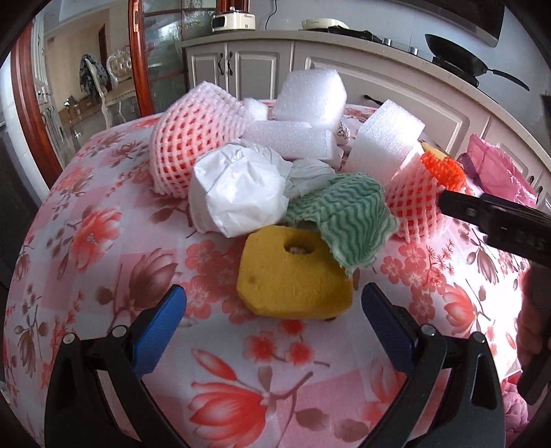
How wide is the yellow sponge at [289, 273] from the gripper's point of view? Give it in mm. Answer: About 65 mm.
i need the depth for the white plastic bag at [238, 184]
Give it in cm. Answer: About 11.5 cm.
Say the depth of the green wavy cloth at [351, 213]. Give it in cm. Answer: About 11.8 cm.
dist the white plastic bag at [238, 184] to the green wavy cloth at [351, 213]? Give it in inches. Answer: About 2.6 in.
